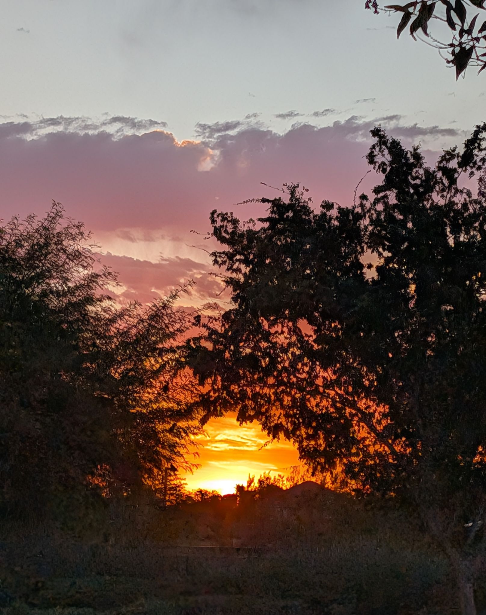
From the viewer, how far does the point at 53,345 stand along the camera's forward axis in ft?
78.5

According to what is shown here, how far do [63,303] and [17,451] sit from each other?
5.64 metres

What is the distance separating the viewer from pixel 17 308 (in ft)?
79.6

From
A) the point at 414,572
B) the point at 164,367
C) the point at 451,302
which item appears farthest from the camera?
the point at 164,367

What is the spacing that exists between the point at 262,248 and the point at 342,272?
2.04 m

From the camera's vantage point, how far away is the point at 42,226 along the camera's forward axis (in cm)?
2542

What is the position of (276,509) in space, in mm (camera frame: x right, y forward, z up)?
(1297, 27469, -7796)

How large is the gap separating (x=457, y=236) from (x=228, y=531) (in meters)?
16.0

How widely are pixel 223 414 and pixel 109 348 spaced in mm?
9173

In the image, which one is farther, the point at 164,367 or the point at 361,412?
the point at 164,367

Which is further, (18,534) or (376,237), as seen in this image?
(18,534)

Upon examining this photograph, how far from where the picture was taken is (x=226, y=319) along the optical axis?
57.6ft

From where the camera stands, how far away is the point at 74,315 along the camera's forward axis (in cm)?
2553

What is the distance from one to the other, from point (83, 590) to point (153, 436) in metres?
8.20

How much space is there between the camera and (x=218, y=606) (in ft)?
57.0

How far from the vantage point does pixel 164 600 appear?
17.8 m

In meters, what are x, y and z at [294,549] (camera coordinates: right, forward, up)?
(1.74, 23.98, -8.16)

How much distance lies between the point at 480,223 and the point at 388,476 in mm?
6216

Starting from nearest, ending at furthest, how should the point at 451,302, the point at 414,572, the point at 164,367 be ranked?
1. the point at 451,302
2. the point at 414,572
3. the point at 164,367

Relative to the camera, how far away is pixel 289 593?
61.6ft

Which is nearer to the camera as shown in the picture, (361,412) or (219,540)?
(361,412)

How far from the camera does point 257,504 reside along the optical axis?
28.1 m

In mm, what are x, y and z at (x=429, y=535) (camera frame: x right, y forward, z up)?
(4144, 15750, -5057)
